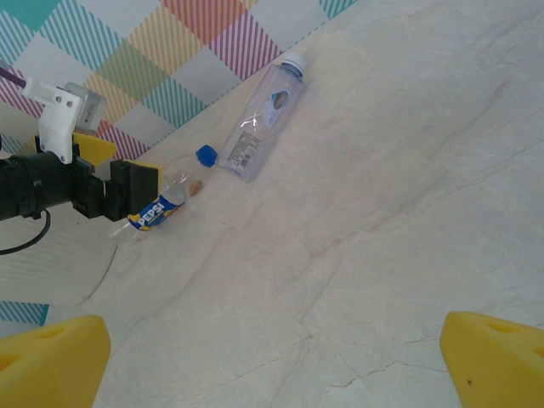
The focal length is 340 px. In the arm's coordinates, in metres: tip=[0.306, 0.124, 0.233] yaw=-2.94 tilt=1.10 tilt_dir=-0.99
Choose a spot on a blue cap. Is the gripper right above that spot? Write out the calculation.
Blue cap: at (206, 155)
Where the gripper would land: (447, 369)
Gap right in the picture ~ -0.240 m
Gap up in the picture ~ 0.286 m
Picture right, in the arm's axes = (cos(yaw), sin(yaw)) = (cos(-2.94), sin(-2.94)) = (-0.980, -0.200)
Picture up, in the arm's axes = (-sin(yaw), cos(yaw)) = (0.200, -0.980)
Move = gap right * picture right + gap up * picture up = -0.240 * (-0.980, -0.200) + 0.286 * (0.200, -0.980) = (0.292, -0.232) m
Goal = tip + move = (0.306, 0.124) + (0.292, -0.232) = (0.598, -0.108) m
Length of the move = sqrt(0.292**2 + (-0.232)**2) = 0.373 m
Lined up (within 0.02 m)? 0.373 >= 0.02, so no
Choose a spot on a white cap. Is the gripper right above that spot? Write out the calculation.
White cap: at (293, 59)
Where the gripper would land: (447, 369)
Gap right in the picture ~ -0.085 m
Gap up in the picture ~ 0.368 m
Picture right, in the arm's axes = (cos(yaw), sin(yaw)) = (cos(-2.94), sin(-2.94)) = (-0.980, -0.200)
Picture up, in the arm's axes = (-sin(yaw), cos(yaw)) = (0.200, -0.980)
Move = gap right * picture right + gap up * picture up = -0.085 * (-0.980, -0.200) + 0.368 * (0.200, -0.980) = (0.157, -0.344) m
Goal = tip + move = (0.306, 0.124) + (0.157, -0.344) = (0.463, -0.220) m
Length of the move = sqrt(0.157**2 + (-0.344)**2) = 0.378 m
Lined up (within 0.02 m)? 0.378 >= 0.02, so no
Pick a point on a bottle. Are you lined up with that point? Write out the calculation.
Bottle: at (246, 149)
Where the gripper would land: (447, 369)
Gap right in the picture ~ -0.161 m
Gap up in the picture ~ 0.255 m
Picture right, in the arm's axes = (cos(yaw), sin(yaw)) = (cos(-2.94), sin(-2.94)) = (-0.980, -0.200)
Picture up, in the arm's axes = (-sin(yaw), cos(yaw)) = (0.200, -0.980)
Move = gap right * picture right + gap up * picture up = -0.161 * (-0.980, -0.200) + 0.255 * (0.200, -0.980) = (0.209, -0.218) m
Goal = tip + move = (0.306, 0.124) + (0.209, -0.218) = (0.515, -0.094) m
Length of the move = sqrt(0.209**2 + (-0.218)**2) = 0.302 m
Lined up (within 0.02 m)? 0.302 >= 0.02, so no
